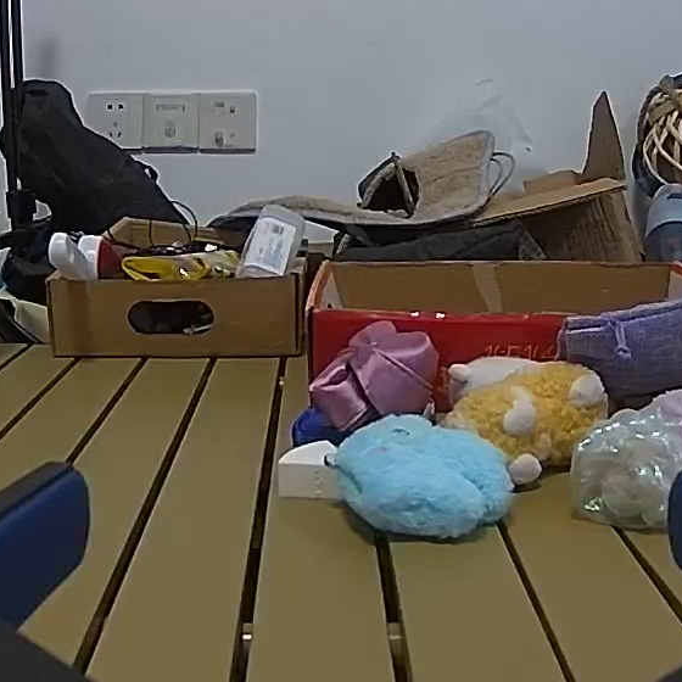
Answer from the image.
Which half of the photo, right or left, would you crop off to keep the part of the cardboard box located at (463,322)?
Left
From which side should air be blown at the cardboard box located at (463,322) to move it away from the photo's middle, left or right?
Left
